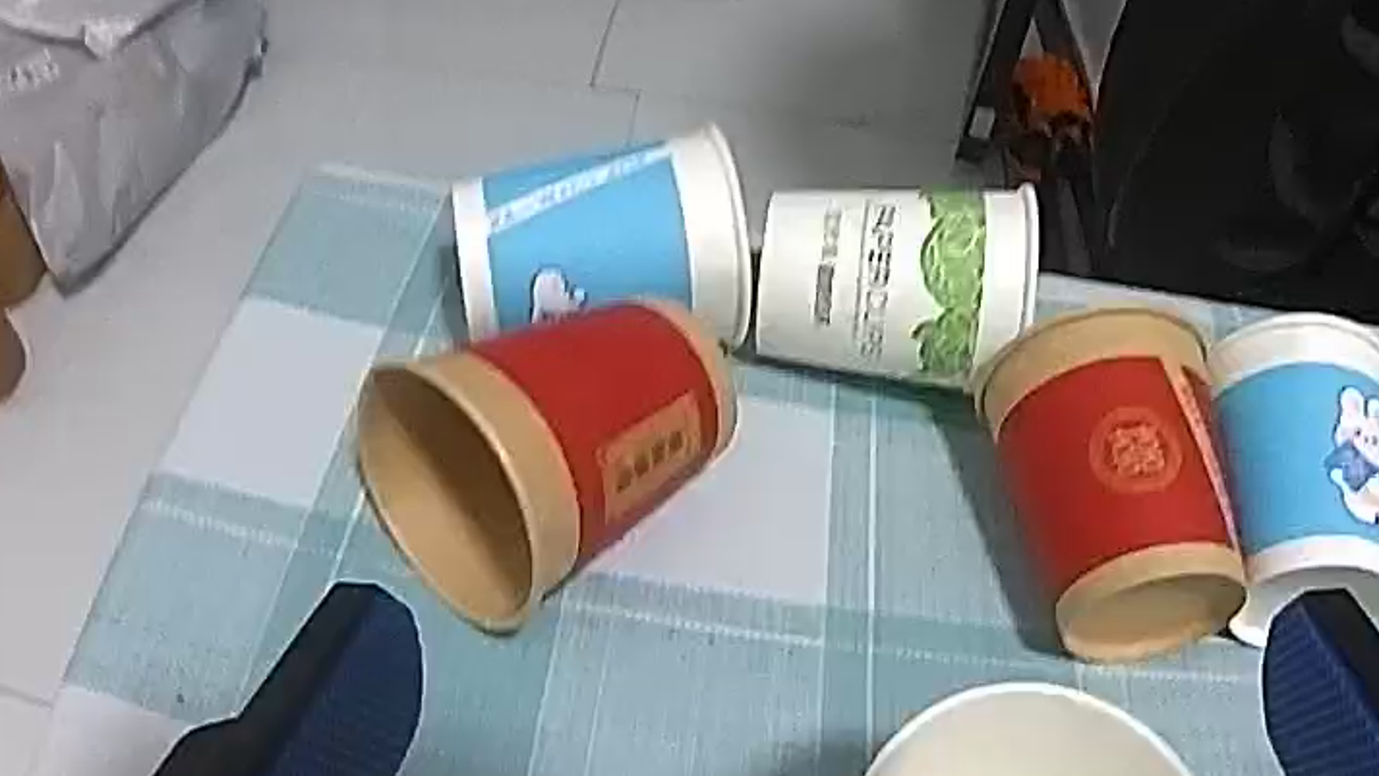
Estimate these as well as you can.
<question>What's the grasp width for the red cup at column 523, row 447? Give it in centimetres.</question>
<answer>5.5</answer>
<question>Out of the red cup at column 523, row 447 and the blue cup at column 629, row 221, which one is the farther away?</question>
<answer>blue cup</answer>
